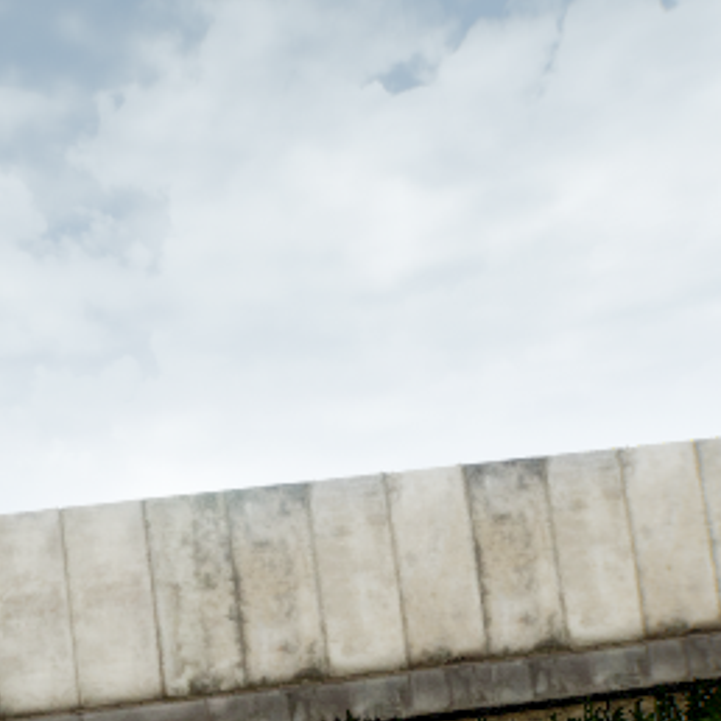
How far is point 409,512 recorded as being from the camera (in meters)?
13.7

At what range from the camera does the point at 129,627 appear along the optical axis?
12338mm

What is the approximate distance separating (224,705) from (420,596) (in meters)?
3.35

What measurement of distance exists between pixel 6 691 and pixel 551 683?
26.6ft

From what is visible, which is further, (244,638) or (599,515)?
(599,515)

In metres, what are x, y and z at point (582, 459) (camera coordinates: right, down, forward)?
(3.29, 1.65, 14.52)

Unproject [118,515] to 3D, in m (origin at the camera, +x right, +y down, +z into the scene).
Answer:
(-3.57, 2.33, 12.63)

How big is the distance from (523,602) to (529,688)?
1289 mm

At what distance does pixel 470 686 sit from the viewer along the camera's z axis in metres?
13.4

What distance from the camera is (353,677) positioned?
12978 mm

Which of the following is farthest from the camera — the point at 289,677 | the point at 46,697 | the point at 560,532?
the point at 560,532

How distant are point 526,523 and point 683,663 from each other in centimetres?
318

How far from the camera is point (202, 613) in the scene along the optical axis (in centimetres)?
1264

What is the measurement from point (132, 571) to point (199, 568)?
3.26ft

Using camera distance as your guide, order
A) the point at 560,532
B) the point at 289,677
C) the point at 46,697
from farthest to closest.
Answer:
the point at 560,532
the point at 289,677
the point at 46,697

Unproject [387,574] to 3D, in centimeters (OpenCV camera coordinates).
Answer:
(35, 328, 1343)

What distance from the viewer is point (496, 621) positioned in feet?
44.9

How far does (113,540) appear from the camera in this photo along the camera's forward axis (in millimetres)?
12530

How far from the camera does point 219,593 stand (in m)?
12.8

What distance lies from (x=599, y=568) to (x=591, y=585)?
0.95ft

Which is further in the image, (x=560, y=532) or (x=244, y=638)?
(x=560, y=532)

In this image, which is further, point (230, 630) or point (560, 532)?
point (560, 532)

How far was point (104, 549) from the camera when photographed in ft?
40.9
